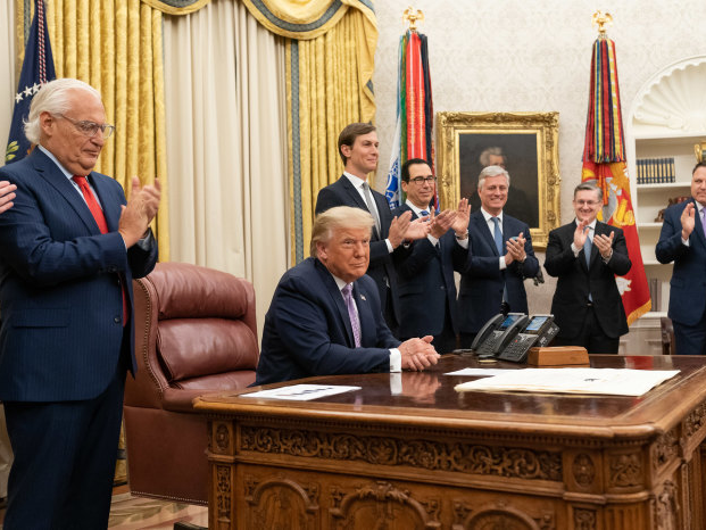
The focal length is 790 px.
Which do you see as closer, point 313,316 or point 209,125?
point 313,316

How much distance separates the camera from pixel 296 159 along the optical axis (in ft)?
19.5

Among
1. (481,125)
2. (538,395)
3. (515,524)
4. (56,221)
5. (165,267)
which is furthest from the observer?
(481,125)

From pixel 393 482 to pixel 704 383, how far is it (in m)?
0.94

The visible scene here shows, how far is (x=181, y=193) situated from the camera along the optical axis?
5.33m

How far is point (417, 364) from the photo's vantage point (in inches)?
101

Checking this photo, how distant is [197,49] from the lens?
5430 mm

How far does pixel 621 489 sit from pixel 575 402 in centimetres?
33

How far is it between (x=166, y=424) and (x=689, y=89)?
5.31 metres

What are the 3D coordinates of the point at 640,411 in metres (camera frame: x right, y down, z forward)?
(0.58, 0.30, 1.59)

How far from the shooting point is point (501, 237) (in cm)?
484

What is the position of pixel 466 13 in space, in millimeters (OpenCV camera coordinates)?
(950, -2103, 6556)

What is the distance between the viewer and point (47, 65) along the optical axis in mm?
4345

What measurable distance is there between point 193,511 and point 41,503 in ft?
6.38

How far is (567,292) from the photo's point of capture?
16.2 ft

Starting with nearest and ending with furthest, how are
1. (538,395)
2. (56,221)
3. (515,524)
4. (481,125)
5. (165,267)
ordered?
(515,524) < (538,395) < (56,221) < (165,267) < (481,125)

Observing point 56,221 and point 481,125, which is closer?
point 56,221

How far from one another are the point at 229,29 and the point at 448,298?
104 inches

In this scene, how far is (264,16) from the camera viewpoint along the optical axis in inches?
227

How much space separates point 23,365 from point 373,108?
4.30 metres

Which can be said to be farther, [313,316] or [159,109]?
[159,109]

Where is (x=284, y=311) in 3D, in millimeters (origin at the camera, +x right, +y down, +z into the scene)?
(-223, 151, 2583)

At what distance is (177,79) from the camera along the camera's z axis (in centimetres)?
537
